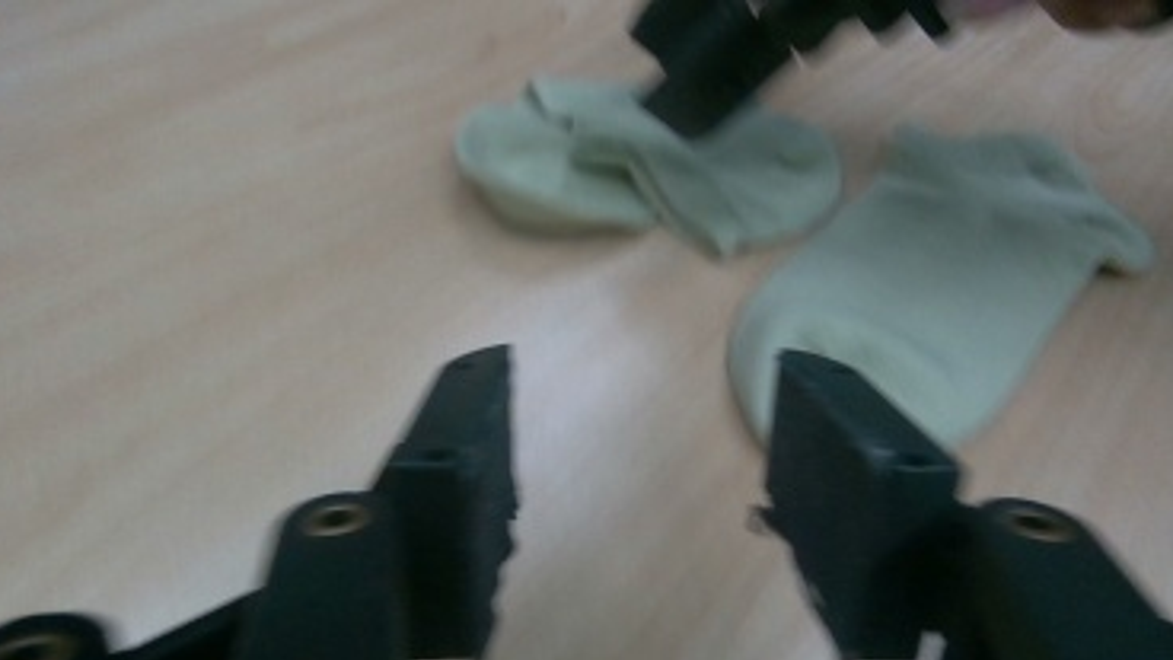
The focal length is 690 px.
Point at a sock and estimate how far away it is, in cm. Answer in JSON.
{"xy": [925, 294], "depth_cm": 22.4}
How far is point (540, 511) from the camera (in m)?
0.171
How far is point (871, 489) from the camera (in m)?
0.073
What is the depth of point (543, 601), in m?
0.158
